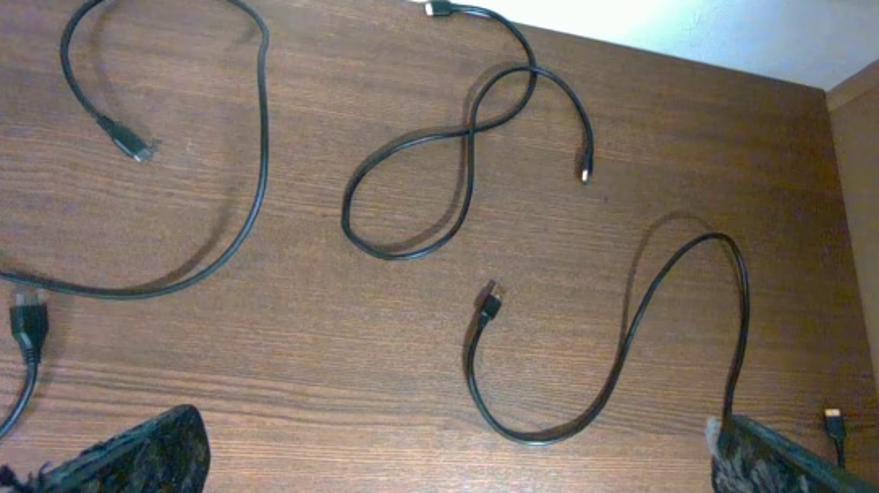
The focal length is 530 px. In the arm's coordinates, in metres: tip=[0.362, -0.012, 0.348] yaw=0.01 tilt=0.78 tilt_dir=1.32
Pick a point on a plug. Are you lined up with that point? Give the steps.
Plug: at (28, 312)
Going straight down, the gripper lands at: (357, 420)
Gap right in the image ≈ -0.241 m
Gap up in the image ≈ 0.072 m
Image right, in the arm's axes = (cos(yaw), sin(yaw)) = (cos(0.01), sin(0.01)) = (1.000, 0.010)
Image up, in the arm's axes = (-sin(yaw), cos(yaw)) = (-0.010, 1.000)
Move = gap right * image right + gap up * image up = -0.241 * (1.000, 0.010) + 0.072 * (-0.010, 1.000) = (-0.242, 0.070) m
New position = tip + move = (0.362, -0.012) + (-0.242, 0.070) = (0.120, 0.058) m
Length of the move = sqrt((-0.242)^2 + 0.070^2) = 0.252 m
Lined up (within 0.02 m)? 0.252 >= 0.02, so no
